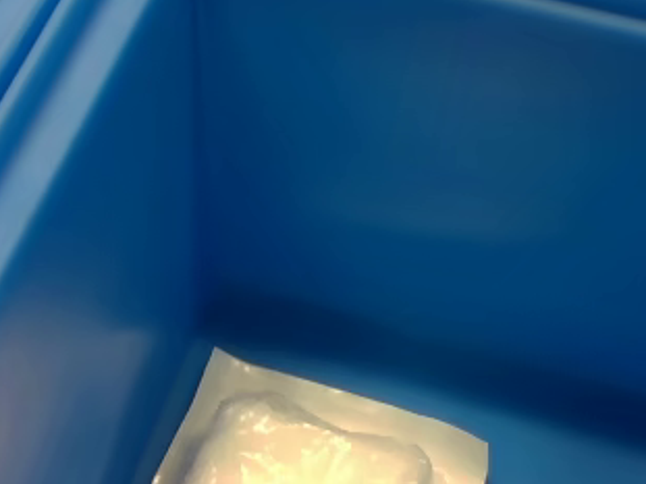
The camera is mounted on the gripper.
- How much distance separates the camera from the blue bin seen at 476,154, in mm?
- Approximately 269 mm.
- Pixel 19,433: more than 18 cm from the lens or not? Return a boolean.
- True
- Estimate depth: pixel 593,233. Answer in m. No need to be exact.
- Approximately 0.28 m.
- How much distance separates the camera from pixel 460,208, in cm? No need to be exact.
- Approximately 28 cm.
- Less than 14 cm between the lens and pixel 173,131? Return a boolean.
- False
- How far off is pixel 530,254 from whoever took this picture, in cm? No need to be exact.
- Approximately 29 cm.
